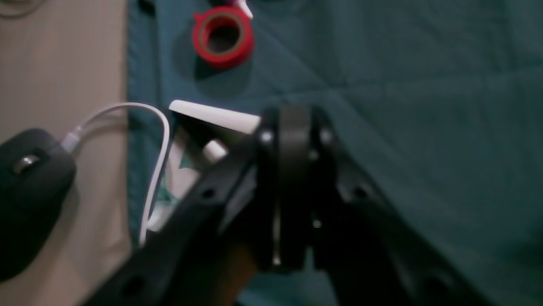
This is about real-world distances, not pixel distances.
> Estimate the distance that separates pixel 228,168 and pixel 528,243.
about 24.9 centimeters
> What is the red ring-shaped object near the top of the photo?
It looks like a roll of red tape.
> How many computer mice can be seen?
There is one computer mouse.
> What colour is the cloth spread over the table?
Dark teal
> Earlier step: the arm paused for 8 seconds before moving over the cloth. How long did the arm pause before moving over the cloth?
8 seconds
